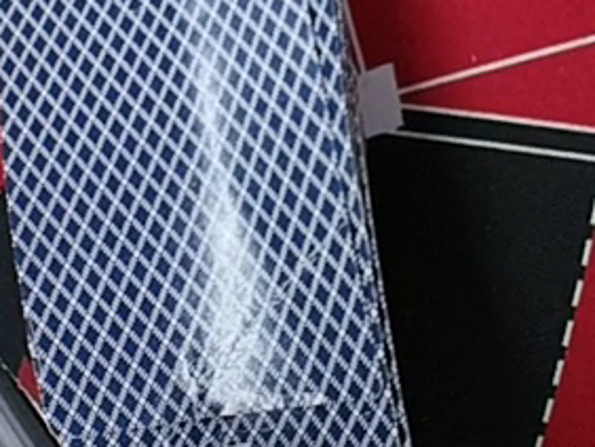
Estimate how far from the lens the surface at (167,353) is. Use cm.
~11.9 centimeters
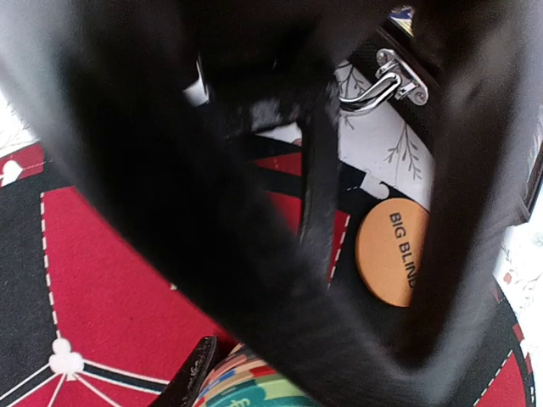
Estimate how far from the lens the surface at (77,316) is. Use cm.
~8.7 centimeters
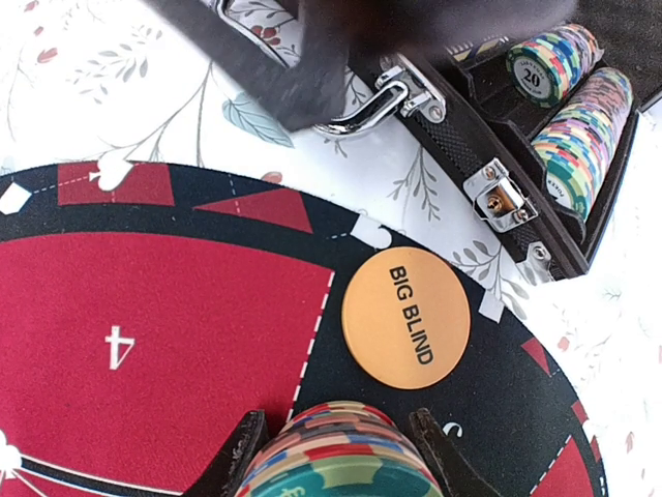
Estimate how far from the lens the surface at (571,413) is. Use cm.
~12.8 centimeters
